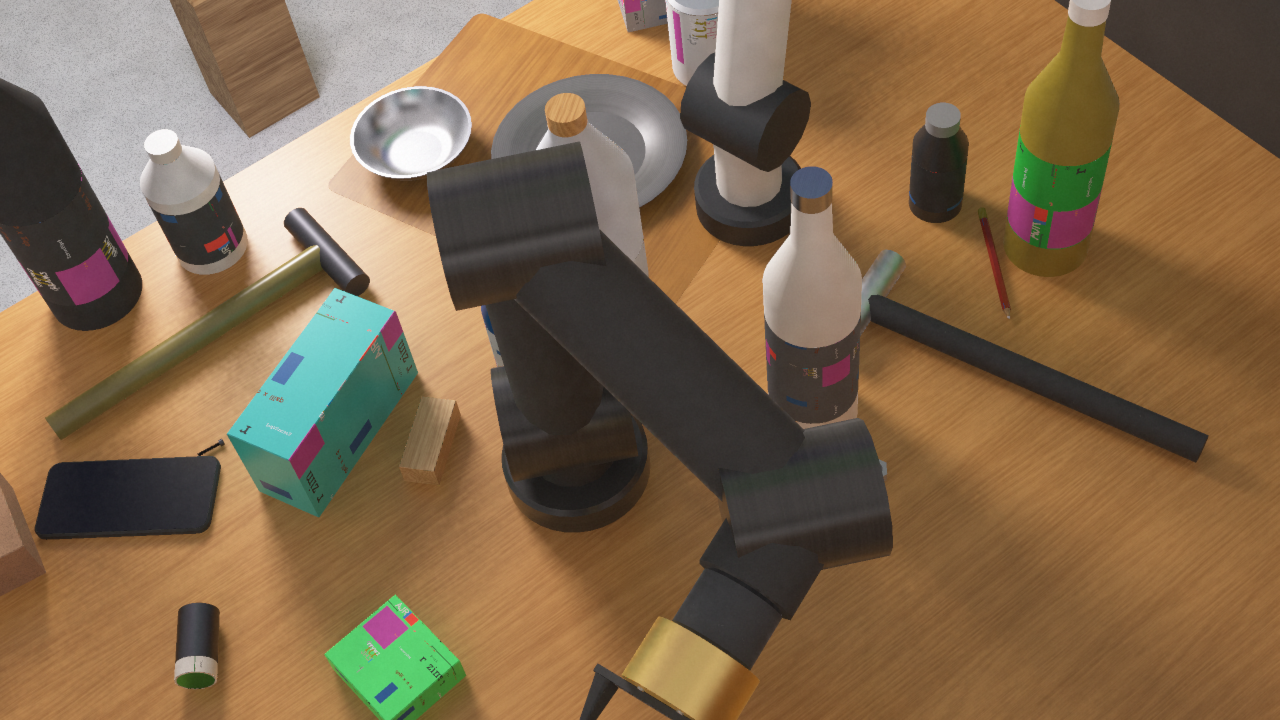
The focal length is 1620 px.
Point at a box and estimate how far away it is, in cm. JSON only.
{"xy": [395, 663], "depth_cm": 126.2}
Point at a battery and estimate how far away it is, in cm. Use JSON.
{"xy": [197, 646], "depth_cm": 128.4}
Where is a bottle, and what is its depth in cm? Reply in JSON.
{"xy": [938, 165], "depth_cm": 143.2}
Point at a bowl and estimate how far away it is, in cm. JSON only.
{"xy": [411, 133], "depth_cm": 161.7}
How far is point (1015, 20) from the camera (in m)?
1.636
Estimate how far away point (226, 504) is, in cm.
139.5
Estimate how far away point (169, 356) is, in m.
1.465
